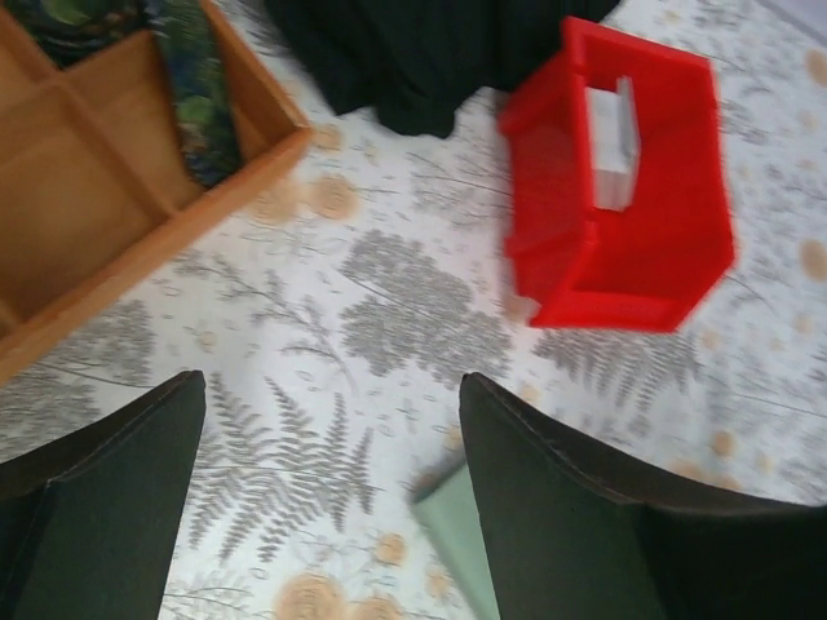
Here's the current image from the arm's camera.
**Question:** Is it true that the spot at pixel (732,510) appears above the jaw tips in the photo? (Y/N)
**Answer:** N

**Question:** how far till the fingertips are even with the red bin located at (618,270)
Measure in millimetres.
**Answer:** 204 millimetres

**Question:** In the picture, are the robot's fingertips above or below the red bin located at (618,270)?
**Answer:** below

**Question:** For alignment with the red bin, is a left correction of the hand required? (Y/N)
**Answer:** N

